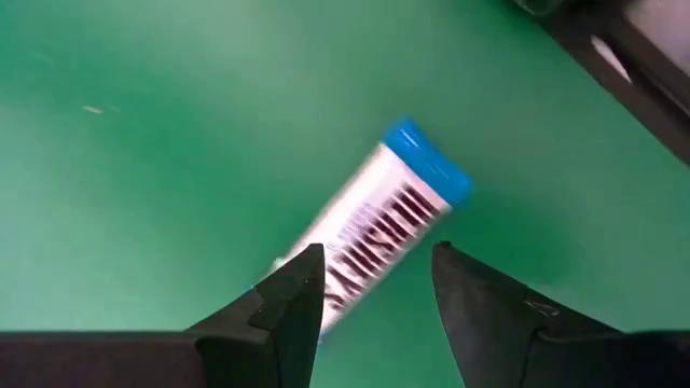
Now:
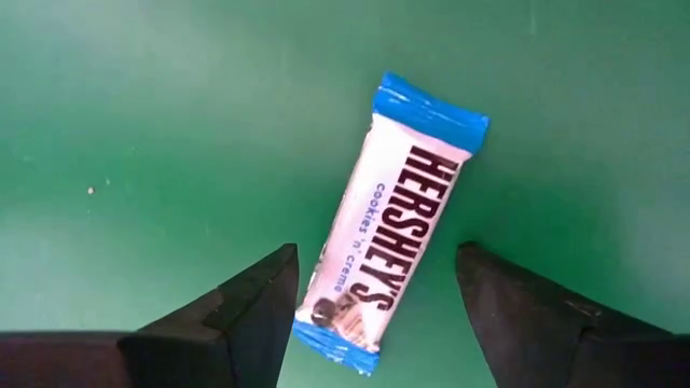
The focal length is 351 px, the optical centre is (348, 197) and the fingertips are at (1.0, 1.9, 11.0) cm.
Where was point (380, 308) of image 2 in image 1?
[335, 308]
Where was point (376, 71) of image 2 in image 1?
[387, 113]
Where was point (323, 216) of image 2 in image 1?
[301, 215]
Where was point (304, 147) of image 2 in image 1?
[304, 152]
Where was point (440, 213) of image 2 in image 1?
[411, 246]
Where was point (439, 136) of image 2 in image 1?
[430, 183]
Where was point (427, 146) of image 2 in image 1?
[418, 188]
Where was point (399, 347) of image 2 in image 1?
[342, 344]
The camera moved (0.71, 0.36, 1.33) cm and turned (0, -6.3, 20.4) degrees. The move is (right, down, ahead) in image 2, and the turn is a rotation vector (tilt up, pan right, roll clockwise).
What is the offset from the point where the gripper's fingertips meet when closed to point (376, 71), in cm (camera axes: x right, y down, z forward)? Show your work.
In image 1: (387, 113)
Lens distortion: small
Without the rotation = (387, 113) rotated by (0, 6.3, -20.4) degrees = (393, 97)
Parallax in y = 97 − 71 = 26 px
Pixels from centre = 97 − 197 = -100 px
Depth = (focal length × move down − pixels from centre × move ahead) / parallax = (351 × 0.36 − (-100) × 1.33) / 26 = (126.36 − (-133)) / 26 = 259.36 / 26 = 10.0 cm
Right of the camera = (x − centre x) × depth / focal length = (376 − 348) × 10.0 / 351 = 0.8 cm
Down from the camera = (y − centre y) × depth / focal length = (71 − 197) × 10.0 / 351 = -3.6 cm
Offset = (right, down, depth) − fingertips = (0.8, -3.6, 10.0) − (1.0, 1.9, 11.0) = (-0.2, -5.5, -1.0) cm
Between the fingers? no
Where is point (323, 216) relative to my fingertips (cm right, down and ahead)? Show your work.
In image 1: (301, 215)
Lens distortion: small
Without the rotation = (301, 215) rotated by (0, 6.3, -20.4) degrees = (348, 223)
Parallax in x = 348 − 323 = 25 px
Pixels from centre = 348 − 348 = 0 px
Depth = (focal length × move right − pixels from centre × move ahead) / parallax = (351 × 0.71 − 0 × 1.33) / 25 = (249.21 − 0) / 25 = 249.21 / 25 = 10.0 cm
Right of the camera = (x − centre x) × depth / focal length = (323 − 348) × 10.0 / 351 = -0.7 cm
Down from the camera = (y − centre y) × depth / focal length = (216 − 197) × 10.0 / 351 = 0.5 cm
Offset = (right, down, depth) − fingertips = (-0.7, 0.5, 10.0) − (1.0, 1.9, 11.0) = (-1.7, -1.4, -1.0) cm
Between the fingers? maybe
